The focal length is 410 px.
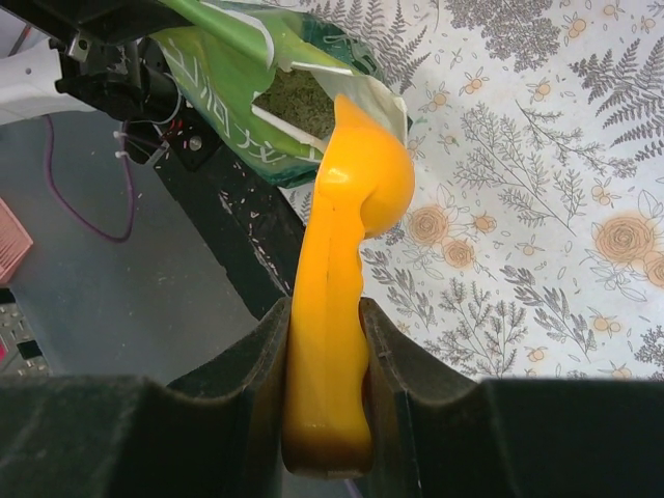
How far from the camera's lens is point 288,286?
48.5 centimetres

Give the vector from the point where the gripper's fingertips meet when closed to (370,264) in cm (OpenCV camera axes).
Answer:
(4.3, -0.8, 29.4)

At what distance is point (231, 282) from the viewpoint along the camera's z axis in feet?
1.687

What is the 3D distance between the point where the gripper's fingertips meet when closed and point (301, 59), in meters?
0.140

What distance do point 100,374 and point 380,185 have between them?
61.1cm

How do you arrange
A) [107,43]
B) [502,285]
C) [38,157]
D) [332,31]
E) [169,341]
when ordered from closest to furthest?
[107,43], [332,31], [502,285], [169,341], [38,157]

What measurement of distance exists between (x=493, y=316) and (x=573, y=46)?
25.9 cm

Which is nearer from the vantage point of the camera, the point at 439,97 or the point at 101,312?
the point at 439,97

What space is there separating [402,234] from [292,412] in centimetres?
34.4

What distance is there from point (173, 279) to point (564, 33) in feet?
1.709

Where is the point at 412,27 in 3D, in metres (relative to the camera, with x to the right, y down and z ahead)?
(0.083, -0.234, 0.419)

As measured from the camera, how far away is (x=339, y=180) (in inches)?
6.95

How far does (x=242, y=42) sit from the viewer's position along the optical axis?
0.657 ft

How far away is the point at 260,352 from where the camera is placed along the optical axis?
0.093 meters

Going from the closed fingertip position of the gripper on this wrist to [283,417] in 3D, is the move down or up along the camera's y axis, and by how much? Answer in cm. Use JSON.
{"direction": "down", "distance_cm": 2.1}

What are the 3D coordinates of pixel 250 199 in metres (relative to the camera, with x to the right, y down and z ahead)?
(-0.101, -0.066, 0.502)

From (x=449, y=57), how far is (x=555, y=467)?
443mm

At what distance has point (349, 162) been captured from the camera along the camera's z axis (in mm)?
180

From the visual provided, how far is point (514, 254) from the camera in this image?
38.9cm

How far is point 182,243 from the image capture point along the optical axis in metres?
0.543

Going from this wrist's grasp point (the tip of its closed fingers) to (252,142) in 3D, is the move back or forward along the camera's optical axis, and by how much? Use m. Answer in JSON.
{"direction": "forward", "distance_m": 0.145}

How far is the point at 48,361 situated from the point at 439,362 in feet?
2.528

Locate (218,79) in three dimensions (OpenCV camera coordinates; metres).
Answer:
(-0.074, -0.112, 0.261)

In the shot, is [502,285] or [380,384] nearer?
[380,384]

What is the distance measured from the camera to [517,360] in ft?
1.282

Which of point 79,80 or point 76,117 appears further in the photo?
point 76,117

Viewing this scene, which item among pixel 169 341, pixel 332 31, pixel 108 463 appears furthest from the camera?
pixel 169 341
